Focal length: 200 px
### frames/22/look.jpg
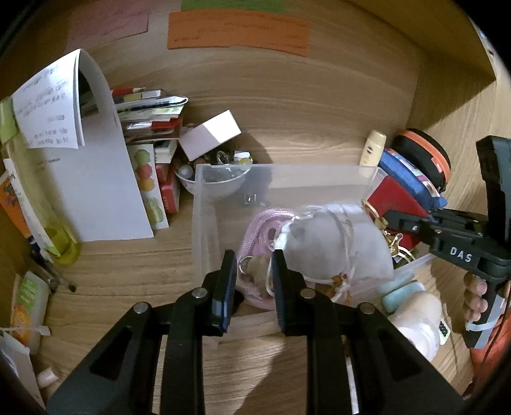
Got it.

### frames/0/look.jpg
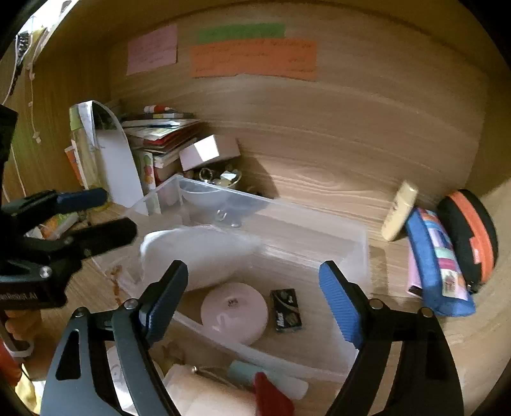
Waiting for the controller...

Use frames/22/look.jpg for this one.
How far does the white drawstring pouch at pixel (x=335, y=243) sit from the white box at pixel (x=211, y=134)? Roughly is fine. It's about 180mm.
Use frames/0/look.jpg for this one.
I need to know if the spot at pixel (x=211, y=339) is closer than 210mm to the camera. yep
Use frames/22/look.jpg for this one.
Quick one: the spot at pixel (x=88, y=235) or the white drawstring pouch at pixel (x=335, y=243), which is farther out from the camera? The farther one is the spot at pixel (x=88, y=235).
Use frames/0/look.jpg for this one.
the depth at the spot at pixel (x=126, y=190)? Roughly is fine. That's 301mm.
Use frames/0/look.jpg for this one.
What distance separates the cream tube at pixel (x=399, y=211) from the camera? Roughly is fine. Somewhere near 239mm.
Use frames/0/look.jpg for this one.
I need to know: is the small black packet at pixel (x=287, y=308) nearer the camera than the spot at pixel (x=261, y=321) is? nope
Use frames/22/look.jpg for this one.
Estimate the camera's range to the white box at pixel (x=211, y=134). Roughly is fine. Its depth is about 218mm.
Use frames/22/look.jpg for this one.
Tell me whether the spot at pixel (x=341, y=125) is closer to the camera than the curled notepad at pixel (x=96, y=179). nope
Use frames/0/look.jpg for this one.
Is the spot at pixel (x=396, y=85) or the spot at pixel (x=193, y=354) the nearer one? It looks like the spot at pixel (x=193, y=354) is nearer.
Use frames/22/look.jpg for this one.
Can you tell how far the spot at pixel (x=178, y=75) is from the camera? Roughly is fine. Its depth is about 216mm.
